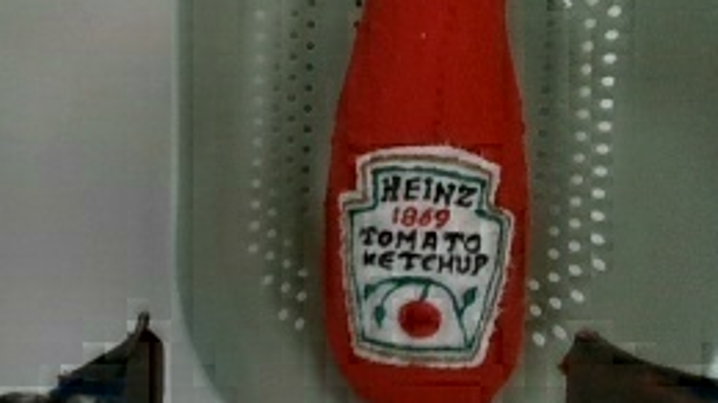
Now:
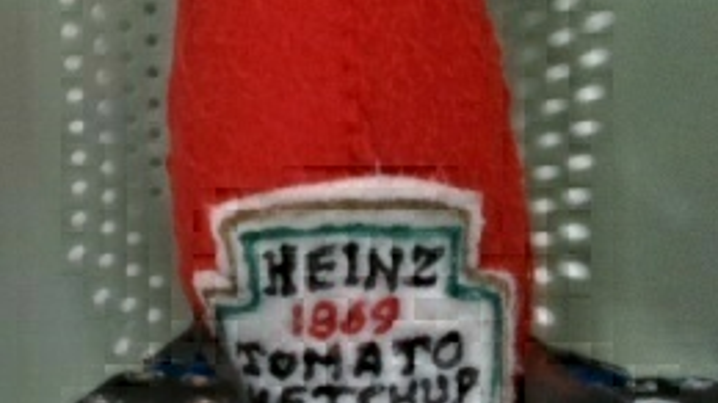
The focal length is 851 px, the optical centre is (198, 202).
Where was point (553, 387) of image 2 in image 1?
on the gripper
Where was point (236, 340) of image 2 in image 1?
moved
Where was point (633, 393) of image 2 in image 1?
on the gripper
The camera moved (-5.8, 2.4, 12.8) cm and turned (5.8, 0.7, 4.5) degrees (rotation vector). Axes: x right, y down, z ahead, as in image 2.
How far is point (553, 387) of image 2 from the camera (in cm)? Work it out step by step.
In image 1: it moves with the camera, so can't triangulate
Depth by eye ≈ 14.3 cm
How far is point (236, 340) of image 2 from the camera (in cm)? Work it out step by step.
In image 1: it moved, so can't triangulate
Depth by eye ≈ 14.1 cm
